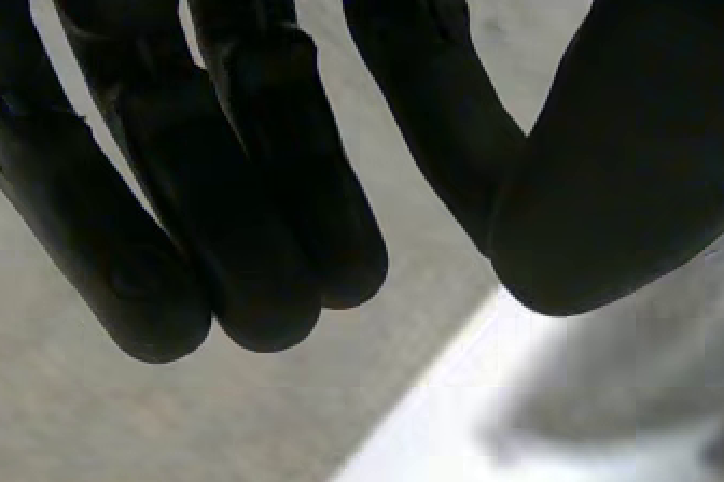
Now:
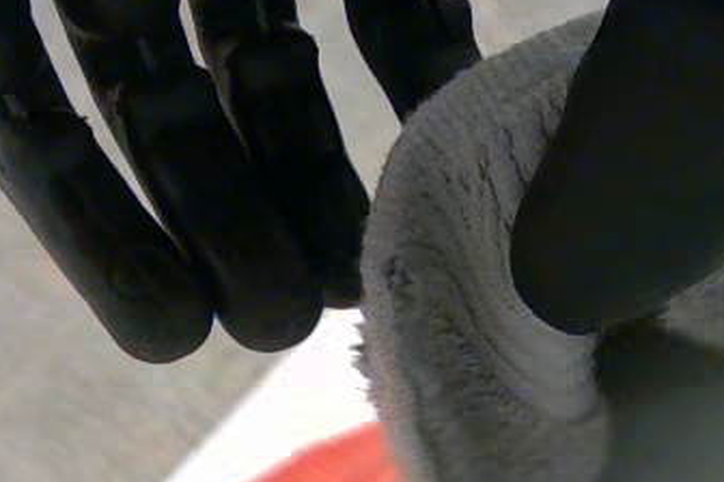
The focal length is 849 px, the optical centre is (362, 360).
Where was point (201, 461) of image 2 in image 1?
out of view
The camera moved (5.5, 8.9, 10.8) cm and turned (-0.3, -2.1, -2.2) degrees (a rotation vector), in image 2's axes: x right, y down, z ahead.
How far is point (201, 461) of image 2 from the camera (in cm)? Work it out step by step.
In image 1: out of view, so can't triangulate
Depth ≈ 55.5 cm
